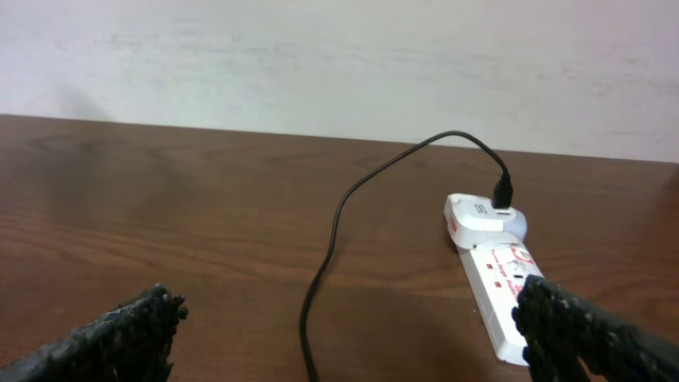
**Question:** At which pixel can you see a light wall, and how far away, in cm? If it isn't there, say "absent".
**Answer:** (x=340, y=53), 54.3cm

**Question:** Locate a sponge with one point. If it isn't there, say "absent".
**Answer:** absent

